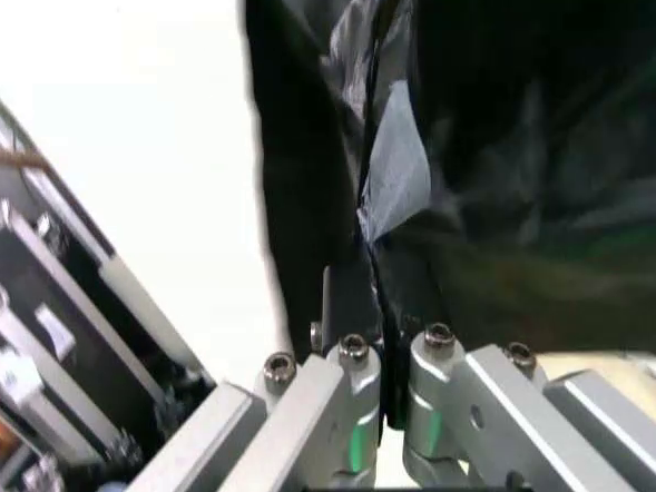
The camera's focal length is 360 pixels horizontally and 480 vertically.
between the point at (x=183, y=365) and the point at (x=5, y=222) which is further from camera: the point at (x=183, y=365)
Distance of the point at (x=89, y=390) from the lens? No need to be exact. 104 cm
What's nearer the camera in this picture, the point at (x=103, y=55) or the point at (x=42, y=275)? the point at (x=103, y=55)
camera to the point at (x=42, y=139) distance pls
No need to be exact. 66 cm
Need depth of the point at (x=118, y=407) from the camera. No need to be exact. 108 cm
